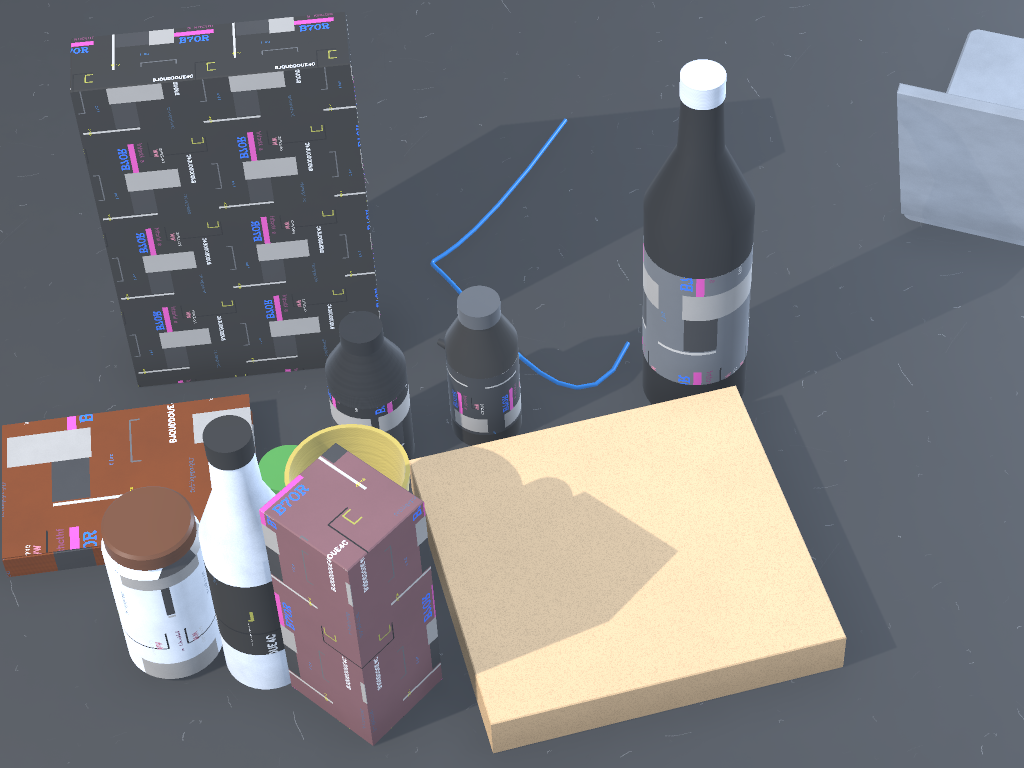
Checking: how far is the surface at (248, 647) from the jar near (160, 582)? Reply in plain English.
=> That's roughly 0.3 feet.
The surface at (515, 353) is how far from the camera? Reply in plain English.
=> That's 5.6 feet.
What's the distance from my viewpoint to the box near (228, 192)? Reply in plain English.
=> Somewhere near 5.5 feet.
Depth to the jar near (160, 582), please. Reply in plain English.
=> 5.1 feet from the camera.
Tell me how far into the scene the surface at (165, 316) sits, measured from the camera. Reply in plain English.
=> Approximately 5.8 feet.
